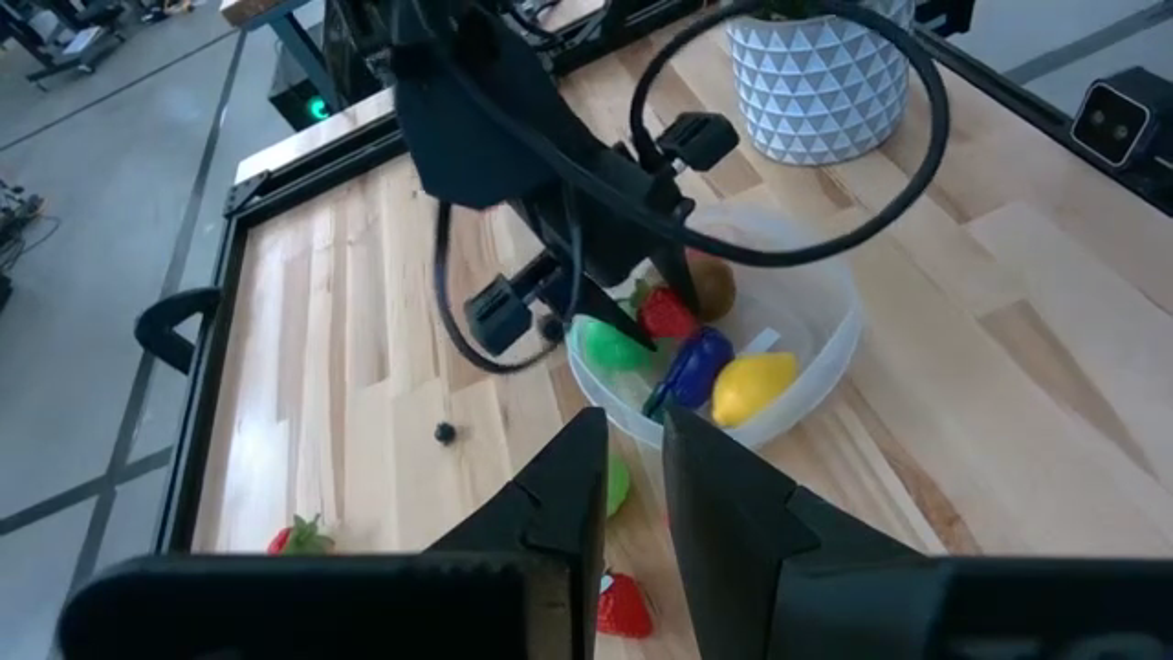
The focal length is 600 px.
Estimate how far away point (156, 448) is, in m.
1.885
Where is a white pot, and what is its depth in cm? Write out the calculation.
Position in the image: (818, 77)
Edges: (737, 90), (906, 90)
Apparent size = 906 − 737 = 169 px
Real size ≈ 12.3 cm
Distance = focal length × real size / apparent size = 600 × 12.3 / 169 = 43.7 cm
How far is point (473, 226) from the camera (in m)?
0.581
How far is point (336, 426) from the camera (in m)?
0.488
